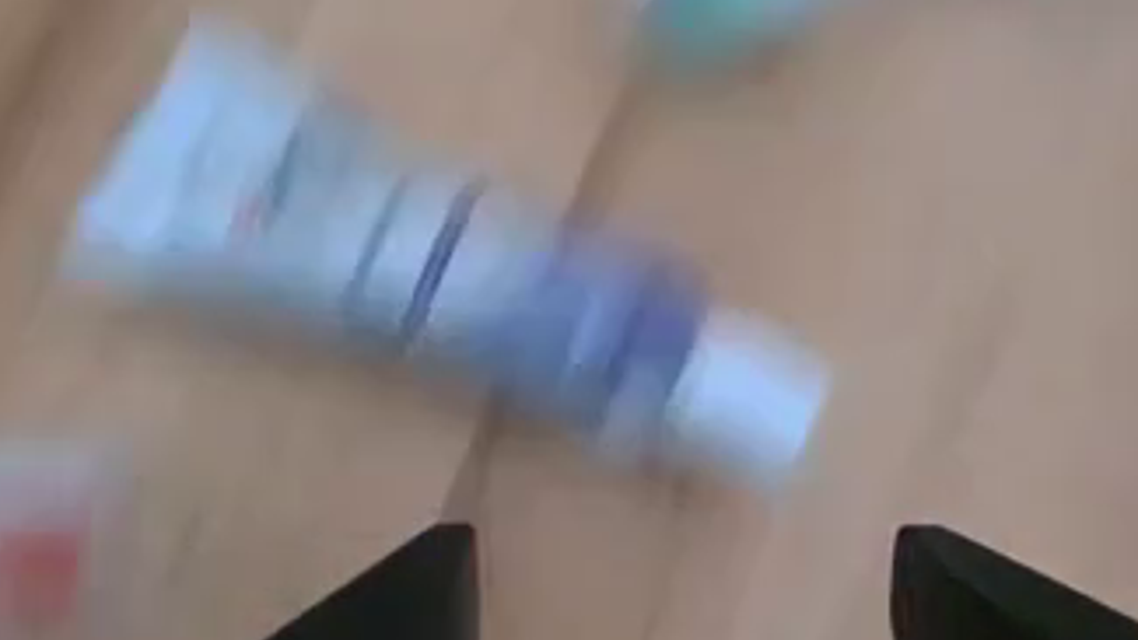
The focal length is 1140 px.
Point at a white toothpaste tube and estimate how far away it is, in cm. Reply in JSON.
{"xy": [267, 208], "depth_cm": 14.9}
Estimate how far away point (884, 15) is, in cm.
19.7
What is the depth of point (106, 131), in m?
0.157
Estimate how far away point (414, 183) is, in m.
0.154
